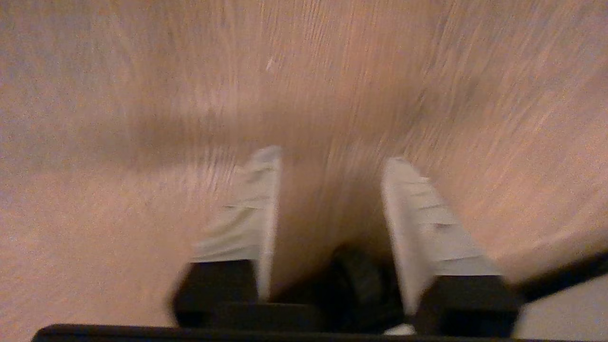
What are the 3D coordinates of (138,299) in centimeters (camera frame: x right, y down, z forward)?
(-29.5, 22.0, 54.5)

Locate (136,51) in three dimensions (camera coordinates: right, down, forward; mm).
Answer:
(-172, -128, 315)

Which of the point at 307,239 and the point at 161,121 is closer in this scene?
the point at 161,121

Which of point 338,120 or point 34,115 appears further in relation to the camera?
point 338,120

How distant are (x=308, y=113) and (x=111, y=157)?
26.2 centimetres

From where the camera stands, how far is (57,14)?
27.4 cm

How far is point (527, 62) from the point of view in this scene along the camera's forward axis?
1.835 feet

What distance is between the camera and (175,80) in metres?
0.35

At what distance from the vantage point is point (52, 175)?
35.6 cm

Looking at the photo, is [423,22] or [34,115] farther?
[423,22]

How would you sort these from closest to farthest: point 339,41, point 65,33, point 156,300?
1. point 65,33
2. point 339,41
3. point 156,300

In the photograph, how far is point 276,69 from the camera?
0.39 m

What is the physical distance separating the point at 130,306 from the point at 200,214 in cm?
23.7

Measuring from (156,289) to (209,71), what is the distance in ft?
1.34

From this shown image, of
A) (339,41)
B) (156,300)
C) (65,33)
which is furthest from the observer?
(156,300)

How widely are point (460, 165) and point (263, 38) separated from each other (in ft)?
1.75

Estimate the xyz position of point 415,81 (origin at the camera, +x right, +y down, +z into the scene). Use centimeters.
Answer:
(17.9, -15.1, 49.4)

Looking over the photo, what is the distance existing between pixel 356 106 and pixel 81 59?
0.35m

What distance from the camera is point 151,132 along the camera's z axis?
1.224 ft

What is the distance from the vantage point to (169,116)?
0.37 m

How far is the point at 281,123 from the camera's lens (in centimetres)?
44.0

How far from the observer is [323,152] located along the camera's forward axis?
0.51 meters

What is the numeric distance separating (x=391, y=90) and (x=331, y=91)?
107mm
